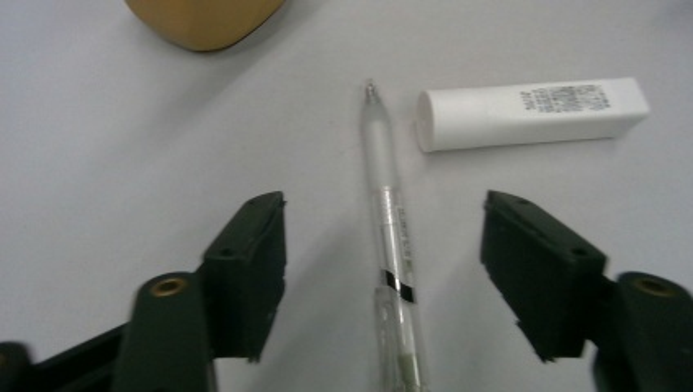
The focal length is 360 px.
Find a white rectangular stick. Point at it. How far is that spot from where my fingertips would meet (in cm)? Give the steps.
Where the fingertips would meet: pixel (377, 219), depth ≈ 11.4 cm
White rectangular stick: pixel (530, 113), depth ≈ 13.5 cm
Forward = object depth - fingertip depth = 13.5 - 11.4 = 2.1 cm
Right of the fingertips ≈ 6.0 cm
Down from the fingertips ≈ -3.9 cm
Total distance = √(forward² + right² + down²) = √(2.1² + 6.0² + (-3.9)²) = 7.5 cm
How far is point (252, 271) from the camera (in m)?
0.070
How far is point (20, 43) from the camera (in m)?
0.171
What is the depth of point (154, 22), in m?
0.152
